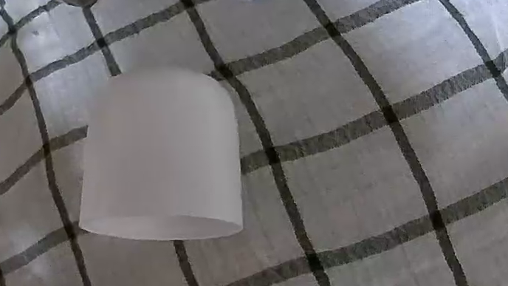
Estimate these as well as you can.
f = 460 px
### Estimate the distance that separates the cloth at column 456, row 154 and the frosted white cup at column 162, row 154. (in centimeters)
13.1 cm

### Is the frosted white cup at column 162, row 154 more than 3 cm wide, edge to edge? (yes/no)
yes

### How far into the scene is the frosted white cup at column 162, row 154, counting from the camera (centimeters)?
16.5 cm

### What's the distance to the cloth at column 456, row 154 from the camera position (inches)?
7.2 in

